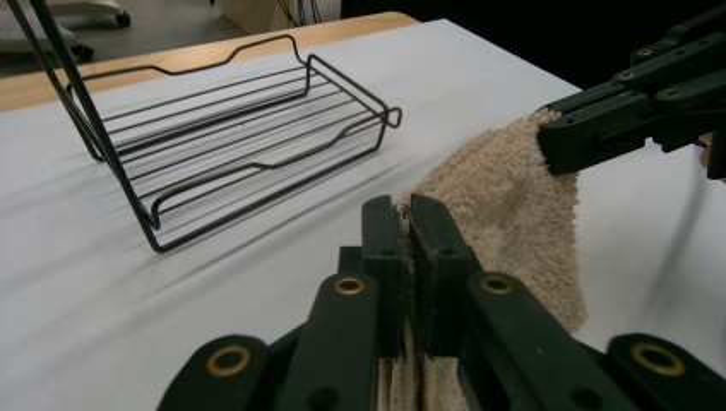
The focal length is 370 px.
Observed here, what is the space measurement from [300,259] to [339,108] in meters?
0.19

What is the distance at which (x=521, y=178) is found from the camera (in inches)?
5.53

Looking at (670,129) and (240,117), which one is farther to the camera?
(240,117)

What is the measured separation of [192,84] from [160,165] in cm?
12.4

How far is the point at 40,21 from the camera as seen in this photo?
0.13 meters

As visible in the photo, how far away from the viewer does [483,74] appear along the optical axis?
49.2cm

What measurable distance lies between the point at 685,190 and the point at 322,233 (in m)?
0.37

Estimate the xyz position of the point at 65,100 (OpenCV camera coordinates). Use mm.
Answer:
(-190, -67, 235)

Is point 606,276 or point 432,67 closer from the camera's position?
point 606,276

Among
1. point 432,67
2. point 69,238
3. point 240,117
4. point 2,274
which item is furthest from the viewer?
point 432,67

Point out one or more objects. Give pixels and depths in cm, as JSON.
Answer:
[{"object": "towel", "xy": [505, 201], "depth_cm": 13.7}]

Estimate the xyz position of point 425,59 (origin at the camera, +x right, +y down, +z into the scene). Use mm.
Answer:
(83, -196, 496)

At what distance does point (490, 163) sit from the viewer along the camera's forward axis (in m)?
0.14

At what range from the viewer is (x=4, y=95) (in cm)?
34.0

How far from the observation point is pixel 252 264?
0.776 feet

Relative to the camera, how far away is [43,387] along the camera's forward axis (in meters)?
0.17

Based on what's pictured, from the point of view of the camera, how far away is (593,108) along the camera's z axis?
0.492 ft

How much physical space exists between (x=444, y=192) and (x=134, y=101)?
0.33m
